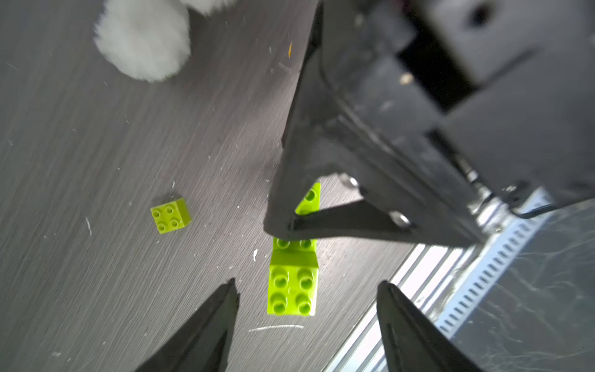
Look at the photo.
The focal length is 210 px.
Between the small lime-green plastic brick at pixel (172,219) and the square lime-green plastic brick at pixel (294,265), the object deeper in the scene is the small lime-green plastic brick.
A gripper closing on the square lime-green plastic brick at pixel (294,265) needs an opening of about 30 millimetres.
